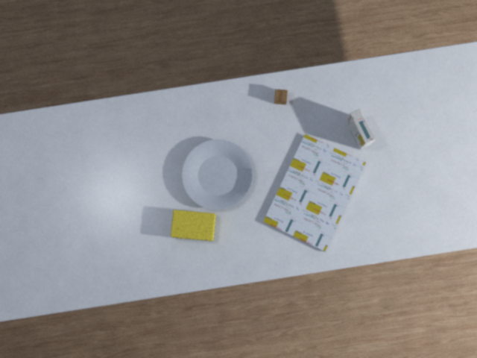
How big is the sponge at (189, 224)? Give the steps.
Physical span: about 10.0 cm
Edge pixels: (172, 223), (214, 227)
Apparent span = sqrt((214 - 172)^2 + (227 - 223)^2) = 42 px
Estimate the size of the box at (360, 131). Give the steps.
Physical span: about 8.7 cm
Edge pixels: (351, 113), (368, 145)
Apparent span = sqrt((368 - 351)^2 + (145 - 113)^2) = 36 px
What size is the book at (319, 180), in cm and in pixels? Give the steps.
Physical span: about 24.2 cm
Edge pixels: (293, 237), (335, 148)
Apparent span = sqrt((335 - 293)^2 + (237 - 148)^2) = 98 px
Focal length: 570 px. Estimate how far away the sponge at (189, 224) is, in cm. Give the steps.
Distance from the camera = focal length * physical span / apparent span = 570 * 10.0 / 42 = 135.7 cm
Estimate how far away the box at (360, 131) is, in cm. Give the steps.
Distance from the camera = focal length * physical span / apparent span = 570 * 8.7 / 36 = 137.8 cm
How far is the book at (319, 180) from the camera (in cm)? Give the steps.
Distance from the camera = focal length * physical span / apparent span = 570 * 24.2 / 98 = 140.8 cm
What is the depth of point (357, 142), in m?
1.403
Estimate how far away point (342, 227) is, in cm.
138.2
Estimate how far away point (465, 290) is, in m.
1.994
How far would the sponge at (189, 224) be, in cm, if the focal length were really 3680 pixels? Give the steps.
Distance from the camera = focal length * physical span / apparent span = 3680 * 10.0 / 42 = 876.2 cm
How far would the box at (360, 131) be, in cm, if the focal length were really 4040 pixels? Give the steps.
Distance from the camera = focal length * physical span / apparent span = 4040 * 8.7 / 36 = 976.3 cm
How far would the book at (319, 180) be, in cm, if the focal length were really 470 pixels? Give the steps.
Distance from the camera = focal length * physical span / apparent span = 470 * 24.2 / 98 = 116.1 cm
